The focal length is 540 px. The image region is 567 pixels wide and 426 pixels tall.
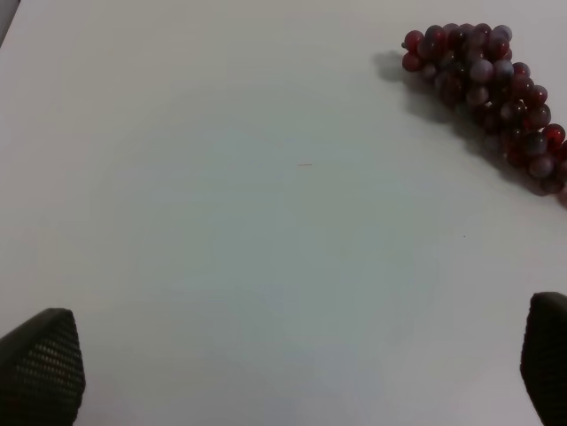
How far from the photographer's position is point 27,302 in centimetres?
37.9

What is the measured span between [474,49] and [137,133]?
0.30 metres

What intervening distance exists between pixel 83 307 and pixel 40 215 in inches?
3.51

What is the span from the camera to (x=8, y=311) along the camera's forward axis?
0.38m

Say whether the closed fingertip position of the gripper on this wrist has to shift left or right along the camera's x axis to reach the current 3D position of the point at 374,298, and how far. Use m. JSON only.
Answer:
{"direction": "right", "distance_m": 0.060}

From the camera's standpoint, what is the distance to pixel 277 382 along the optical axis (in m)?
0.36

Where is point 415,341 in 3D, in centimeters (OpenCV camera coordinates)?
(8.9, 8.8, 37.6)

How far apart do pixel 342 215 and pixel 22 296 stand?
0.792 ft

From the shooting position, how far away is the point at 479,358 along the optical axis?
371 millimetres

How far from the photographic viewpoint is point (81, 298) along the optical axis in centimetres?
38.3

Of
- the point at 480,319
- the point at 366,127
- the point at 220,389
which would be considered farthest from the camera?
the point at 366,127

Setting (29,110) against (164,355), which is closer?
(164,355)

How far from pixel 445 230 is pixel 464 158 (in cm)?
7.8

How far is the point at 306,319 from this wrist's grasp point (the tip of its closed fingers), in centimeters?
26.6

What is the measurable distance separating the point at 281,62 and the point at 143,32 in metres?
0.14

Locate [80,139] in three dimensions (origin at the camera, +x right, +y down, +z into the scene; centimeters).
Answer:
(-17.4, -6.3, 46.1)

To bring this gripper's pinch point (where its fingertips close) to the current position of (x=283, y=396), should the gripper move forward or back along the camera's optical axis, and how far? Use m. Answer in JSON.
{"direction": "forward", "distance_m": 0.232}

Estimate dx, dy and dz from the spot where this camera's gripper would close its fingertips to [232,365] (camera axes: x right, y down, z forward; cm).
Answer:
(-3.9, 7.3, 24.2)

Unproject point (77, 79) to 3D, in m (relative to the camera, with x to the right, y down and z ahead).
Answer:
(-0.191, -0.123, 0.499)

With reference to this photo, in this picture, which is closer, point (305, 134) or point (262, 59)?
point (305, 134)

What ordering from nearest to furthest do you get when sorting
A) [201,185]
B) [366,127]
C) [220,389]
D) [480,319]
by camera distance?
1. [220,389]
2. [480,319]
3. [201,185]
4. [366,127]

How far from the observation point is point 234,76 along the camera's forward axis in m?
0.51

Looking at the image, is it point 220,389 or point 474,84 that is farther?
point 474,84

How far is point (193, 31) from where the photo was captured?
1.779 ft

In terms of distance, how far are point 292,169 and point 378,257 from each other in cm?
10.4

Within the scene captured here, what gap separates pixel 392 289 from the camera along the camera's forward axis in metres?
0.40

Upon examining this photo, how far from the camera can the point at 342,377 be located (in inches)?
14.19
